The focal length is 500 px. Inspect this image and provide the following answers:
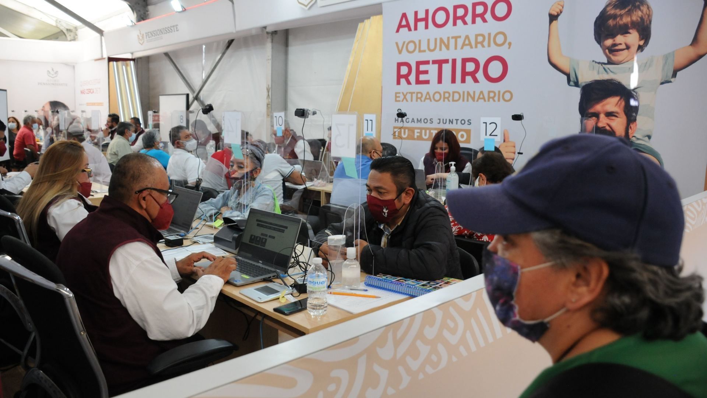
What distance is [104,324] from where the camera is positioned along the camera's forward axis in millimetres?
1832

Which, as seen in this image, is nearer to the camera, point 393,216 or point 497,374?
point 497,374

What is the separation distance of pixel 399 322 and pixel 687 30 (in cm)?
501

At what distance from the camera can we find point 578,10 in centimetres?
510

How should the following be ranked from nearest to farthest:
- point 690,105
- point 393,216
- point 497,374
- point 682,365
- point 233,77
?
point 682,365 → point 497,374 → point 393,216 → point 690,105 → point 233,77

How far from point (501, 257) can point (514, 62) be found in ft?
17.2

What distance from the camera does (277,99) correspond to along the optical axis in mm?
9023

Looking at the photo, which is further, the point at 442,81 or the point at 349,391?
the point at 442,81

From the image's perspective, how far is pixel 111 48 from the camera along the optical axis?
40.3 ft

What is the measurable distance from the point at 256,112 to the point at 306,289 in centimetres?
275

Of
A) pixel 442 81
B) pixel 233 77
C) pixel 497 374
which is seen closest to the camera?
pixel 497 374

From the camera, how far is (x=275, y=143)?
6629 millimetres

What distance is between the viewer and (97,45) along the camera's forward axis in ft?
42.1

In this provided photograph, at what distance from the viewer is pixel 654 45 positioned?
4781mm

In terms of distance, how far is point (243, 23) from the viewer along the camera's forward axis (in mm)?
8688

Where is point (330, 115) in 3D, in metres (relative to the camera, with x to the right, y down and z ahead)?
(-0.39, -1.38, 8.30)

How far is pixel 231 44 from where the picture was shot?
387 inches

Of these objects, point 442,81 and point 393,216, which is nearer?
point 393,216

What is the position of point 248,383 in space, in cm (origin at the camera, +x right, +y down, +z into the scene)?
(-20, 35, 95)

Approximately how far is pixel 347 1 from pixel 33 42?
10.6 m

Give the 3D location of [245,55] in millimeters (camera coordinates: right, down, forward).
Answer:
(-2043, -2714, 9508)

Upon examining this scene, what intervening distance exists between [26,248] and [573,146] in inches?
69.0

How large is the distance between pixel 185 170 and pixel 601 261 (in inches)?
215
